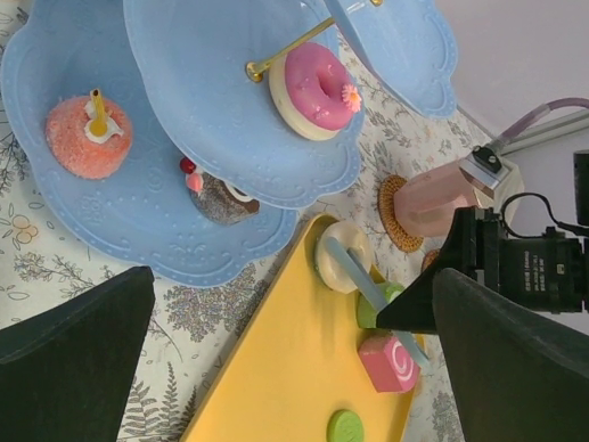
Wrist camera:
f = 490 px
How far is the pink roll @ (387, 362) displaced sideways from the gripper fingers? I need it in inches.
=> Right: 3.4 in
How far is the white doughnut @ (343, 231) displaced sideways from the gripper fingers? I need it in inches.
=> Right: 1.7 in
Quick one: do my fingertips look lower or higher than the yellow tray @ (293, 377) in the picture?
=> Higher
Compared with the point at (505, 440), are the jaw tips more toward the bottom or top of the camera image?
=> Top
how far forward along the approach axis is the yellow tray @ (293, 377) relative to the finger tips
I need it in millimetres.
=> 83 mm
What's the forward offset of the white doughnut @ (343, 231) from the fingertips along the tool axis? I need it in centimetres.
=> 21.7 cm
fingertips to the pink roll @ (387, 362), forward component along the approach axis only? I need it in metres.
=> 0.115 m
